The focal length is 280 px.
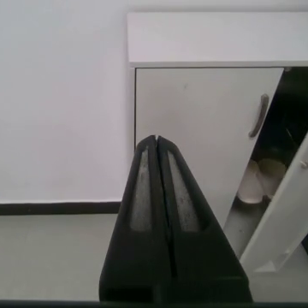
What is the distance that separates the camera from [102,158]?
94.6cm

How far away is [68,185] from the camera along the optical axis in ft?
3.358

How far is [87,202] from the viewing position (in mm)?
1080

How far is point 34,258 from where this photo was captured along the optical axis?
0.984m

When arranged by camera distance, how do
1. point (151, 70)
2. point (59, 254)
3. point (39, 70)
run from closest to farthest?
point (151, 70) < point (39, 70) < point (59, 254)

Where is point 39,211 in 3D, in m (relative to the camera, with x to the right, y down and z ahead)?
(-0.461, 0.230, 1.089)

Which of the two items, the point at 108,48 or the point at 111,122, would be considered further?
the point at 111,122

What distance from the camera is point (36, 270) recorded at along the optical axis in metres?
0.959

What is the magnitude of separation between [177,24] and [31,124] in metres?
0.515

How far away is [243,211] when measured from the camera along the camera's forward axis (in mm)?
1026

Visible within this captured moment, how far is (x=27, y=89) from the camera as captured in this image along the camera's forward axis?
0.751 m

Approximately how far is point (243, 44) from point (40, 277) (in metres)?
0.938

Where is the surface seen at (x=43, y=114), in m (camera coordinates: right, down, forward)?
(-0.328, -0.115, 0.809)

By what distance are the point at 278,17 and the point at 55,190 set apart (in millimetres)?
872

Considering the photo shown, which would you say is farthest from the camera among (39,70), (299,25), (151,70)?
(39,70)

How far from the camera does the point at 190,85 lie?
1.554 feet

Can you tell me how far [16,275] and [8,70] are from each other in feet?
2.258

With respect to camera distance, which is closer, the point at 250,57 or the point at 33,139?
the point at 250,57

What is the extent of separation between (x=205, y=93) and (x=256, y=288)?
79.8 centimetres

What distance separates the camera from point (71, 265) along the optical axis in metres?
0.977

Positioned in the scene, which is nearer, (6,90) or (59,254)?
(6,90)

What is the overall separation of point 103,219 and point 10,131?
49.3cm

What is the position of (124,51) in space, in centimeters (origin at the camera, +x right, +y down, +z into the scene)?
(-7.6, -25.9, 71.1)
